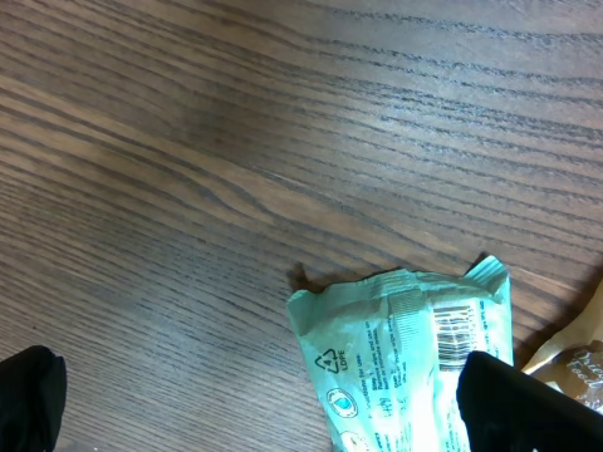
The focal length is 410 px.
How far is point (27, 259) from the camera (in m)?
0.181
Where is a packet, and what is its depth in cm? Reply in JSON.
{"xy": [391, 330], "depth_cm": 15.1}
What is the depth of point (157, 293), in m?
0.179
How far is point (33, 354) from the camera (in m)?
0.088
